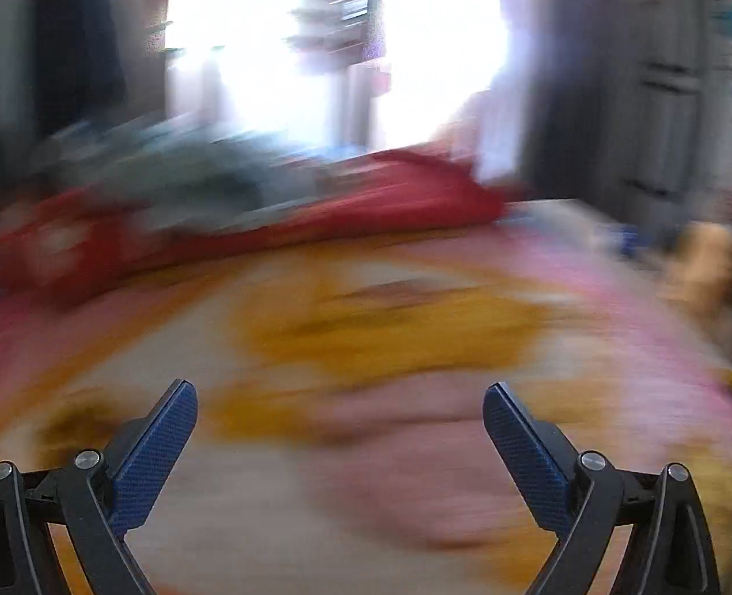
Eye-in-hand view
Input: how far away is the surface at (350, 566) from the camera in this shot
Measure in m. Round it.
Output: Looks like 0.14 meters.
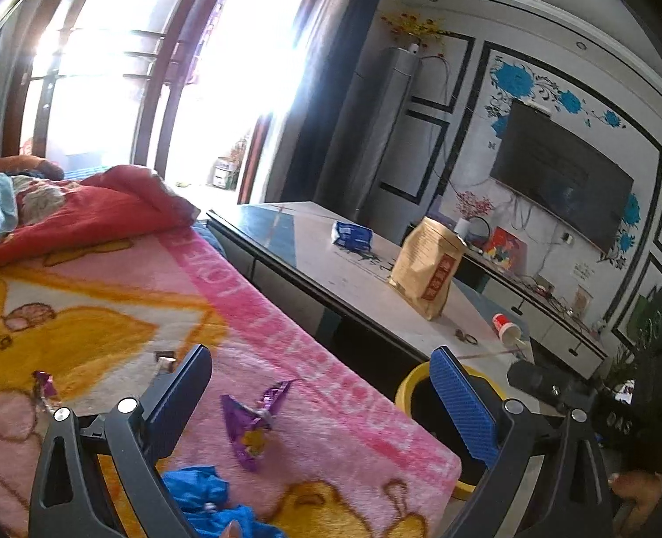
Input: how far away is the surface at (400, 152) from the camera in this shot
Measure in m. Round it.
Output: Looks like 2.24 meters.
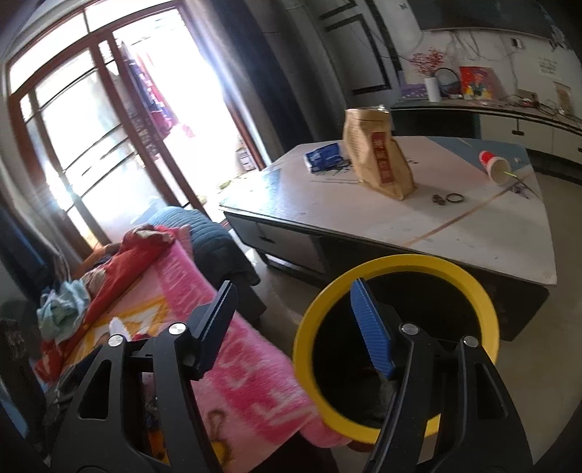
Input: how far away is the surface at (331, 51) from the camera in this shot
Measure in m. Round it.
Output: Looks like 1.52 meters.
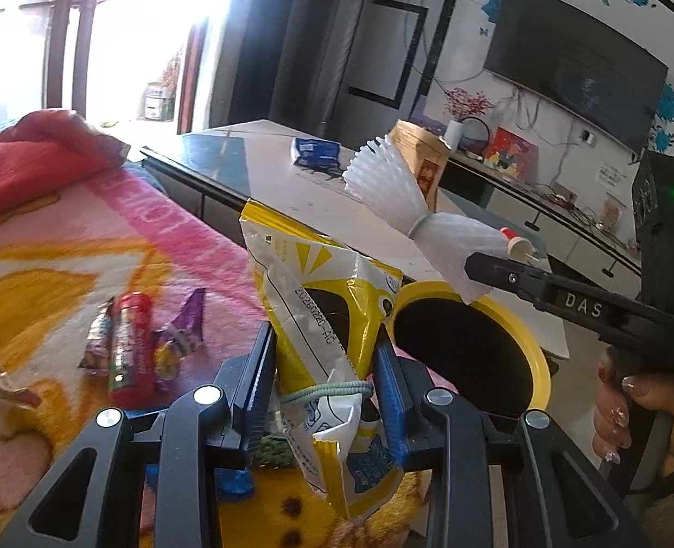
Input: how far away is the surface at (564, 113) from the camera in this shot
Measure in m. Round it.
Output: Looks like 1.61 meters.
